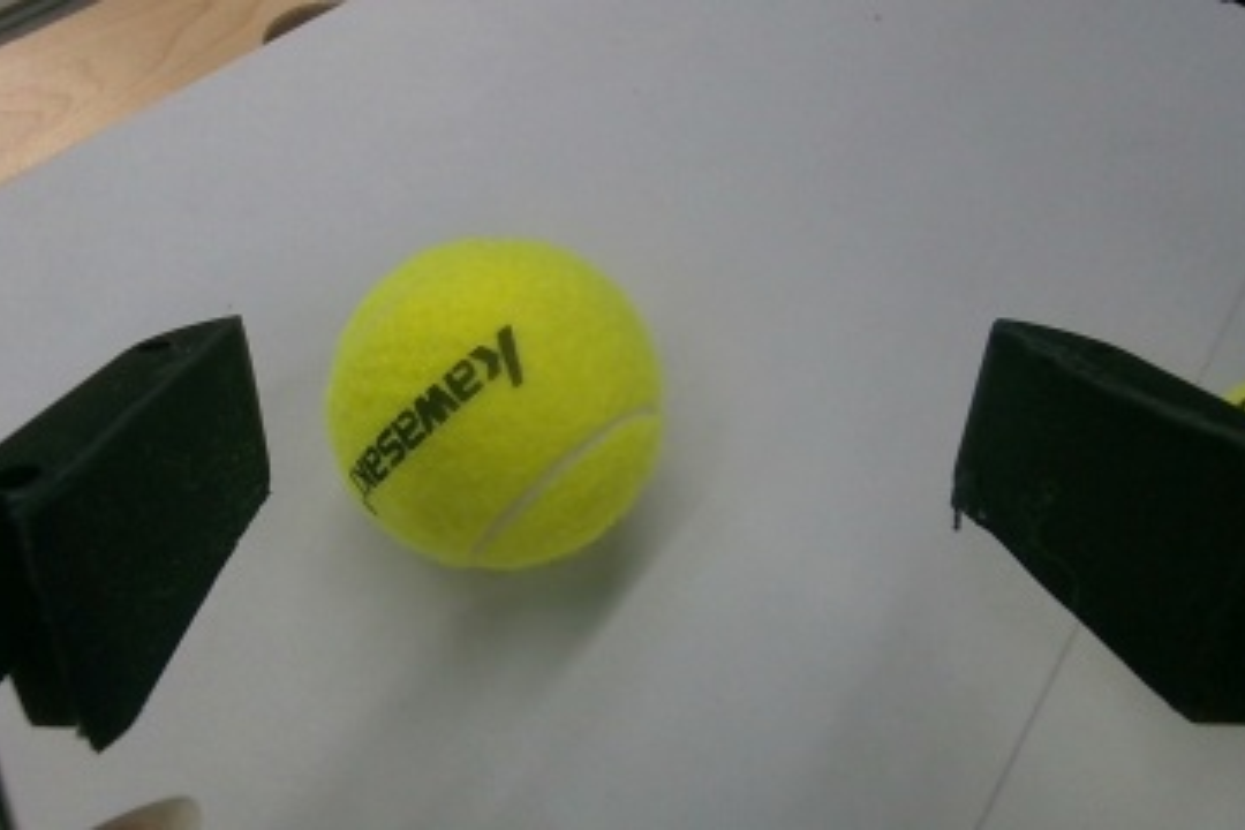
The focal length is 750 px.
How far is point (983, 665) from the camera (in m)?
0.162
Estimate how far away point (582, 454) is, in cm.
12.6
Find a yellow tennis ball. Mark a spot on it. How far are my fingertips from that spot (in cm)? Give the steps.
Where the fingertips would meet: pixel (596, 382), depth ≈ 10.8 cm
Yellow tennis ball: pixel (496, 371), depth ≈ 12.0 cm
Ahead = object depth − fingertip depth = 12.0 − 10.8 = 1.2 cm
Right of the fingertips ≈ -1.5 cm
Down from the fingertips ≈ -0.2 cm
Total distance = √(ahead² + right² + down²) = √(1.2² + (-1.5)² + (-0.2)²) = 1.9 cm
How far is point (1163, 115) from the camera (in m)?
0.266
